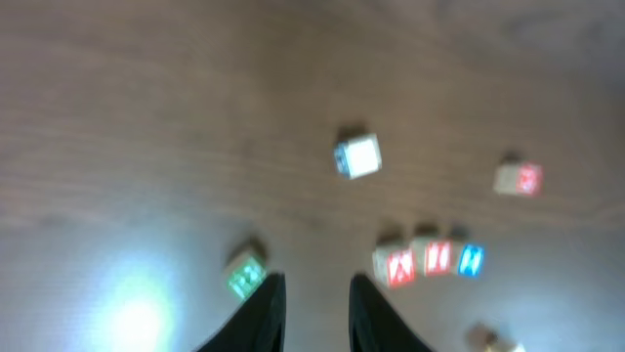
1. The block at [356, 152] width? In inches, please. Just the number.
1.7
